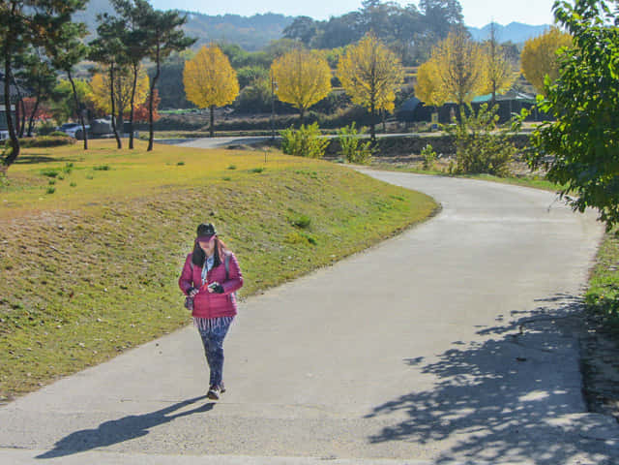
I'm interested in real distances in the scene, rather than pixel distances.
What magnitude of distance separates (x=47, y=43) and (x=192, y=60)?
45.4m

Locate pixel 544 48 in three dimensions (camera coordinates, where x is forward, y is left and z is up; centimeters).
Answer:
(7419, -2554, 1996)

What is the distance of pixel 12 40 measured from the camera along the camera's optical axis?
86.2 ft

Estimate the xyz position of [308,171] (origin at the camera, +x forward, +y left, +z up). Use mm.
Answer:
(24859, 53, 2206)

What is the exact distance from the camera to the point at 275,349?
8.77 meters

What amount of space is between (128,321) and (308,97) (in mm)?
65331

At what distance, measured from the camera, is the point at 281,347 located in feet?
29.1

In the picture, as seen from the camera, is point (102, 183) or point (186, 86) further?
point (186, 86)

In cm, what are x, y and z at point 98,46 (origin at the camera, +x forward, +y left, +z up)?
(4038, 1253, 1104)

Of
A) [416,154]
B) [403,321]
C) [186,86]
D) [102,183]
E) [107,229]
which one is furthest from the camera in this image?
[186,86]

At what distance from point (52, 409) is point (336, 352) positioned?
3.47 metres

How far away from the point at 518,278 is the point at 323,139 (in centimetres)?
3462

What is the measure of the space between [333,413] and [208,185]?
13496 millimetres

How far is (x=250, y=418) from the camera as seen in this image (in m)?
6.34

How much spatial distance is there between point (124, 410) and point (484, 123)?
3556cm

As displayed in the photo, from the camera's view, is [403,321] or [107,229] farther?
[107,229]

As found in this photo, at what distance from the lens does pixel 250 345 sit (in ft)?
29.5

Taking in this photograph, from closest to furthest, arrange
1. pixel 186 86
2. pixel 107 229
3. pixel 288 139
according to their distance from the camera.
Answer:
pixel 107 229
pixel 288 139
pixel 186 86

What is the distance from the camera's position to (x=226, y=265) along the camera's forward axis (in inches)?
266

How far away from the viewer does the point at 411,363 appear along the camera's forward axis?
26.3 ft

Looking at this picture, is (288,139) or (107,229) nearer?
(107,229)

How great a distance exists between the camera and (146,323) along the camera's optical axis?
1013cm

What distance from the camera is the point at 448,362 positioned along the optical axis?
7.99 meters
